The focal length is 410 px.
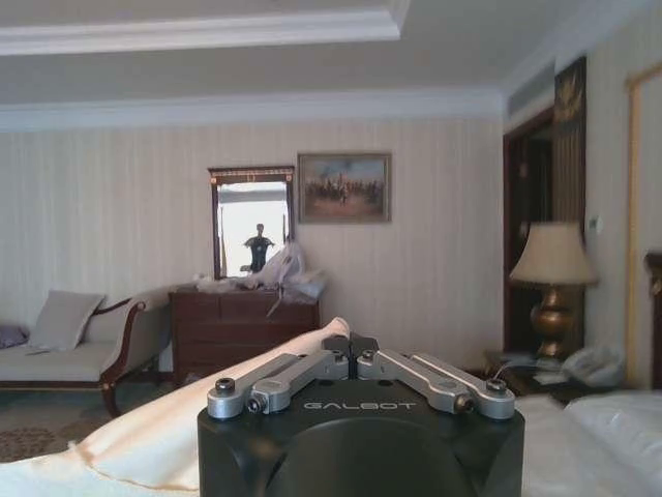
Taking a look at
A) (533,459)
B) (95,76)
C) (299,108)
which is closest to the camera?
(533,459)

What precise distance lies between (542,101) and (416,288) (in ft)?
5.536

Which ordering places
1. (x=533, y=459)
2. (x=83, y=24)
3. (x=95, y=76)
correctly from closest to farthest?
(x=533, y=459)
(x=83, y=24)
(x=95, y=76)

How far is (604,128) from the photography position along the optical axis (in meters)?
2.093

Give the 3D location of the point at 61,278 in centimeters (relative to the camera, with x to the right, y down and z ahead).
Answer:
(-237.7, 23.9, 362.3)

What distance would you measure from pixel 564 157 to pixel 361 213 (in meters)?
1.571

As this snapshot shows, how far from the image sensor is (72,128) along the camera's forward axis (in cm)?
357.0

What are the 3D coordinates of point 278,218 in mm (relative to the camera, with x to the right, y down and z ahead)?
(-405, -279, 3499)

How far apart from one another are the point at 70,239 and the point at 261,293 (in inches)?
75.55

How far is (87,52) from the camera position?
257.2 cm

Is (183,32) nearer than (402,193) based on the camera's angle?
Yes

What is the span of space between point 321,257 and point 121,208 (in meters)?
1.822

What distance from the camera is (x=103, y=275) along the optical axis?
360.8 centimetres

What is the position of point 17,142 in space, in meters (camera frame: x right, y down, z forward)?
(-2.758, -0.975, 3.594)

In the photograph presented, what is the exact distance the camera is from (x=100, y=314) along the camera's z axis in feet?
11.450

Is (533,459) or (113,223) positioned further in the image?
(113,223)

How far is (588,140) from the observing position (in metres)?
2.226

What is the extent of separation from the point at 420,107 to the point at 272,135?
128.6cm

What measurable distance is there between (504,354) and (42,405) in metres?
3.343

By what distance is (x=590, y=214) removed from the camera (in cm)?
222.3

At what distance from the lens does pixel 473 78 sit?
10.452 ft

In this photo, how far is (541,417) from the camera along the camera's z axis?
138.4 centimetres

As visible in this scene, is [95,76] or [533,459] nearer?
[533,459]
